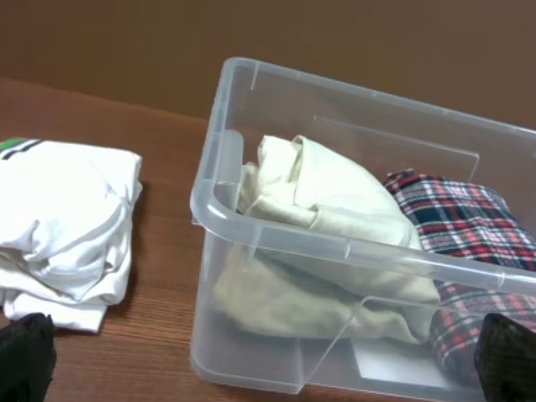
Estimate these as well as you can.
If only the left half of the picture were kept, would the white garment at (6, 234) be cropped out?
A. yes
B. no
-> B
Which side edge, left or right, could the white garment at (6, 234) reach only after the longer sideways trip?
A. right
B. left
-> A
